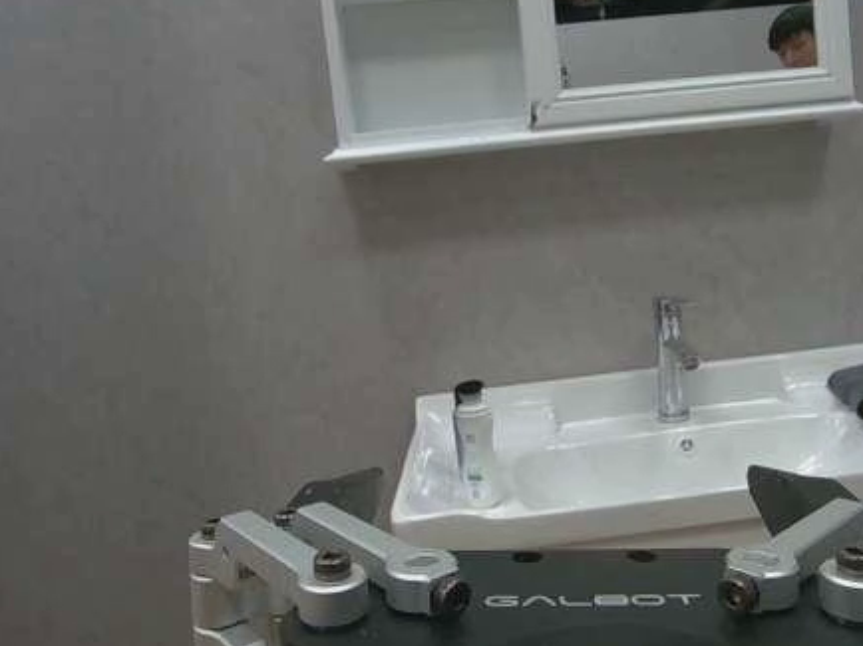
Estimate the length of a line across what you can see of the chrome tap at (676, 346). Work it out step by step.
Real span ~ 17.9 cm
Opposite edges: (675, 300), (679, 419)
Span in pixels = sqrt((679 - 675)**2 + (419 - 300)**2) = 119 px
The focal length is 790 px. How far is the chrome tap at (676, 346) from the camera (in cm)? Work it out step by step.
Depth = focal length * real span / span in pixels = 790 * 17.9 / 119 = 118.8 cm
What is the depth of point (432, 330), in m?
1.184
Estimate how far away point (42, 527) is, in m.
1.175
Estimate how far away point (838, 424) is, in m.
1.081
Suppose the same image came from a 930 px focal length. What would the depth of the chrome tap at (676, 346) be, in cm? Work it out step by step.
Depth = focal length * real span / span in pixels = 930 * 17.9 / 119 = 139.9 cm
